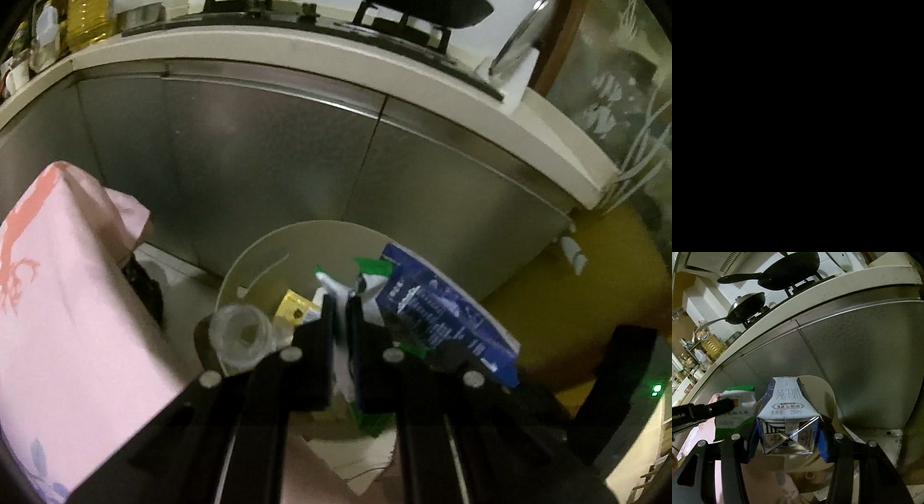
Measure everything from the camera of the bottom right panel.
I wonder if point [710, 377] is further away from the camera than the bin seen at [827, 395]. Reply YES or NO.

YES

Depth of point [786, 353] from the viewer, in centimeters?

40.1cm or so.

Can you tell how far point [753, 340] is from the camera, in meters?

The depth is 0.420m.

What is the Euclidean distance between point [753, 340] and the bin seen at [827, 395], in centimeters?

Just about 36.0cm.

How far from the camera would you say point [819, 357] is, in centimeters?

About 35.4cm.

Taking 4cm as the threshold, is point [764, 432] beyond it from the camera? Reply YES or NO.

YES

